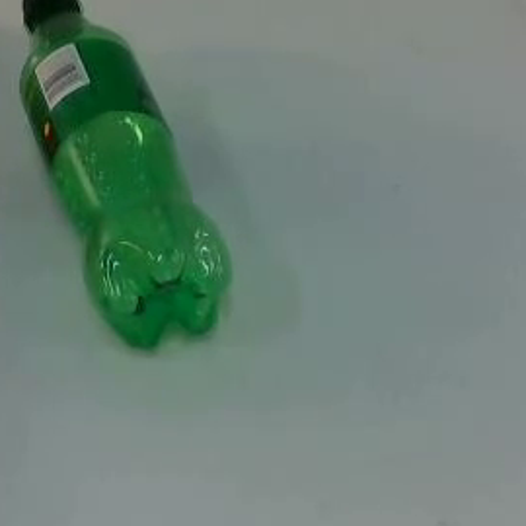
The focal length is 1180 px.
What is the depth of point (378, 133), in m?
0.607
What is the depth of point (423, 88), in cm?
62.9
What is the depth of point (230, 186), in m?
0.585
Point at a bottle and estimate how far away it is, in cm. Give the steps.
Position in the image: (154, 252)
Opposite edges: (55, 186), (171, 135)
Size in the image = √((171 - 55)² + (186 - 135)²) = 127 px
Physical size ≈ 5.7 cm
Depth = focal length × physical size / size in the image = 1180 × 5.7 / 127 = 53.0 cm
